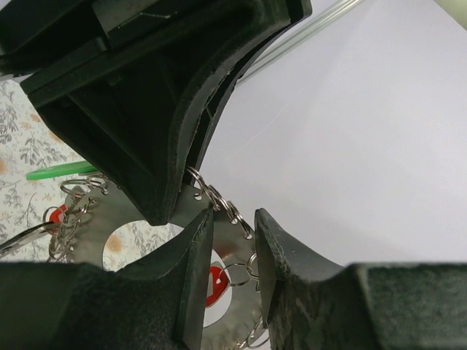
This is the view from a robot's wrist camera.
I need the approach-axis distance from the fingertips to the green tag at (83,167).
=> Approximately 1.9cm
Right or left: which way to slide the gripper toward the green tag at (83,167)?
=> Left
